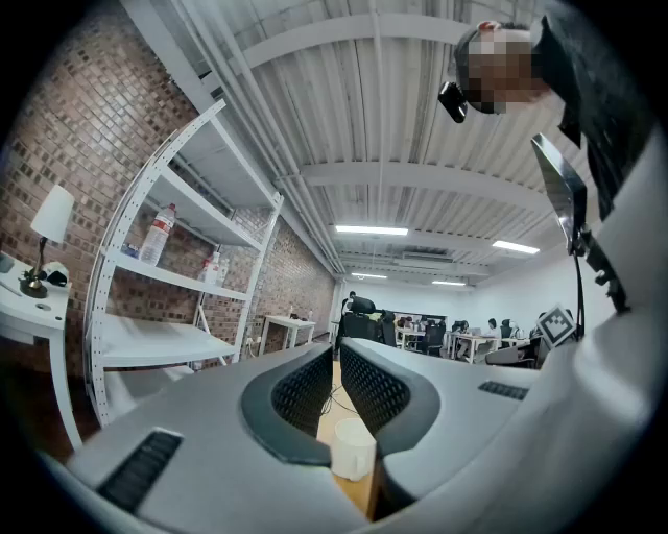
Of the spot at 309,274 and the spot at 284,317, the one in front from the camera's view is the spot at 284,317.
The Euclidean distance from the spot at 241,280 to the spot at 430,191 measures 10 ft.
The distance between the lens and the spot at 430,191 is 7 ft.
